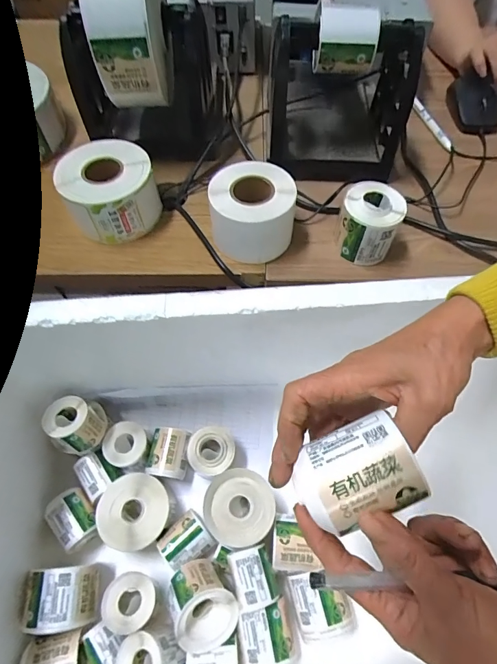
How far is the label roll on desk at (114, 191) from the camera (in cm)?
41.7
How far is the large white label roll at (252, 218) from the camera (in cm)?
40.3
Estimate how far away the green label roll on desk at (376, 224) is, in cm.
39.9
